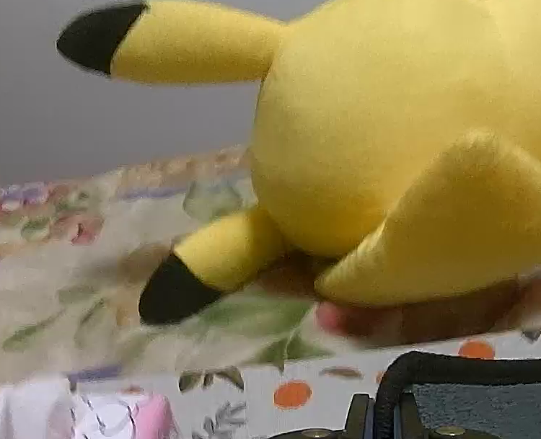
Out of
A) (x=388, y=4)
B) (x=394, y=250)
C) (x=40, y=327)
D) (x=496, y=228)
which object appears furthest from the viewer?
(x=40, y=327)

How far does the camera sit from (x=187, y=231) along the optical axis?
0.552 m

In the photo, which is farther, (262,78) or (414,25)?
(262,78)

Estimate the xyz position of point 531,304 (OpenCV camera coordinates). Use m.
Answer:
(0.174, 0.056, 0.327)

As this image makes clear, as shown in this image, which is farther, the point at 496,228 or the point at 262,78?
the point at 262,78

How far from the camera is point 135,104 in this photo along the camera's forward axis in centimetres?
147.0

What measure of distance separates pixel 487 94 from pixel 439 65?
3.7 cm

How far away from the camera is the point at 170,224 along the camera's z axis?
1.871 ft

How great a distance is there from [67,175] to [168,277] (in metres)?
1.300

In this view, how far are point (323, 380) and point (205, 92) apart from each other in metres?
1.252

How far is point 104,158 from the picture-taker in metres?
1.546

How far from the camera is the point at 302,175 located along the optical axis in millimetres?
349

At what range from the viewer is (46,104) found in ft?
4.860

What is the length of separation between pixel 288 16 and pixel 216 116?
0.334 meters

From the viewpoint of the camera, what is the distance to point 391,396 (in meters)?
0.136

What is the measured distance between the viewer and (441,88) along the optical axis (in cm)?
31.9

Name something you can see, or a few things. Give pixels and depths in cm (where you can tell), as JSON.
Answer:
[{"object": "Pikachu plush", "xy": [454, 129]}, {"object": "floral bedspread", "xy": [44, 287], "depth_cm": 49.1}]

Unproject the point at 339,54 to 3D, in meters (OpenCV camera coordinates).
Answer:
(0.041, -0.109, 0.339)
